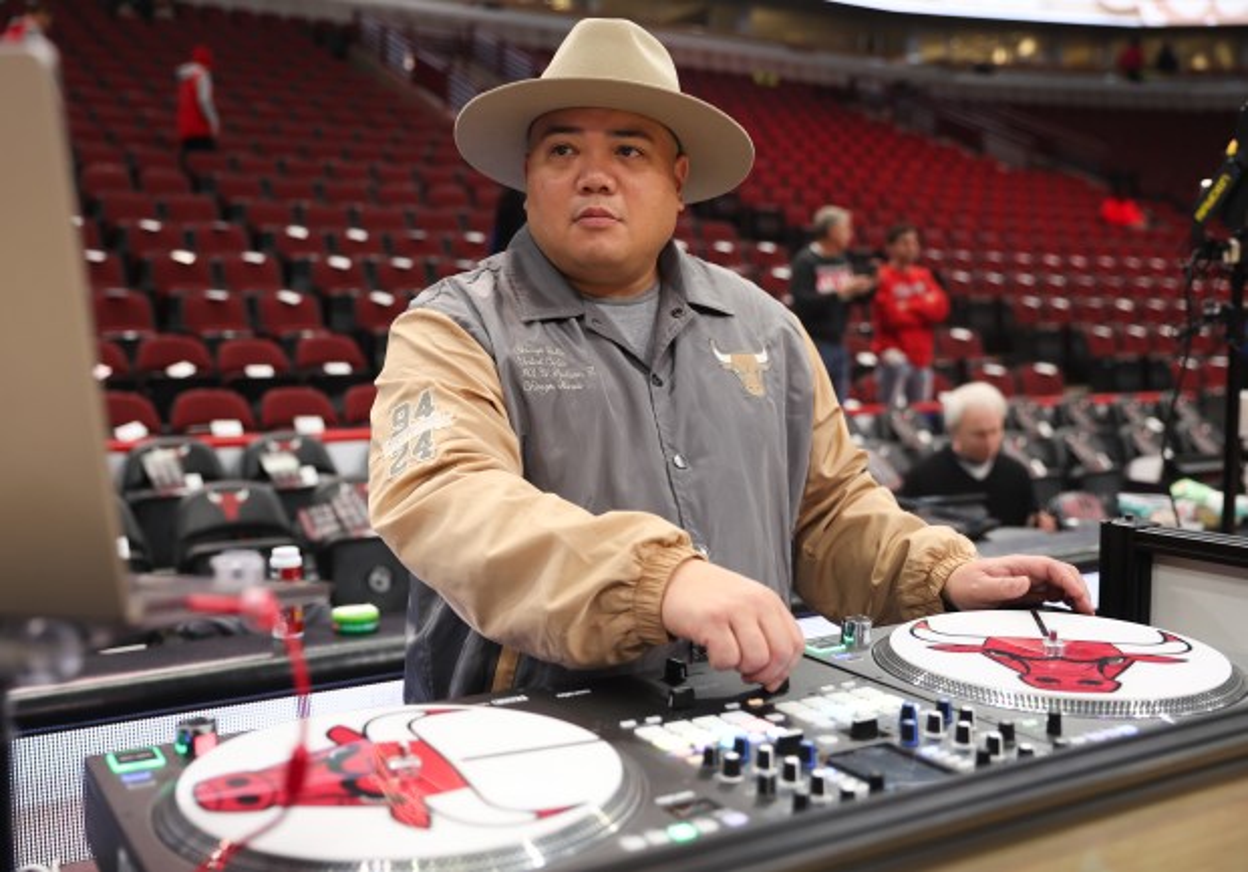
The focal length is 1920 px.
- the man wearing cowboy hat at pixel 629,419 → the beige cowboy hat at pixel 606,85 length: 0.41 meters
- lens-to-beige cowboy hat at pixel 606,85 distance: 2.33 meters
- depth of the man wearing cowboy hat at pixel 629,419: 2.30 meters
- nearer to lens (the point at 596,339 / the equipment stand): the point at 596,339
